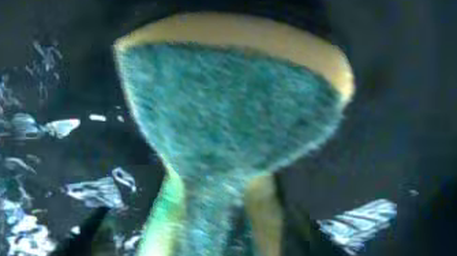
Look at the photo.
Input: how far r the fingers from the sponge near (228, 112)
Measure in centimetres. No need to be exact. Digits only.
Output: 3
